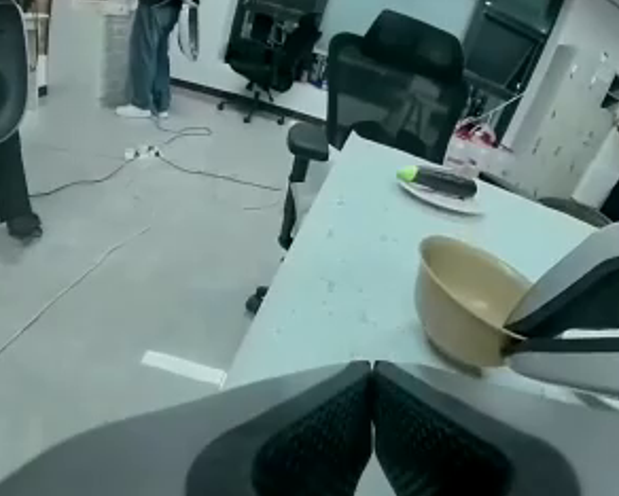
- depth at the office chair seen at x=397, y=92 (meters): 0.93
- measured distance the spot at pixel x=287, y=155 to the spot at pixel x=603, y=132 (meters): 3.50
- distance from camera to the spot at pixel x=174, y=71 (meters): 3.31
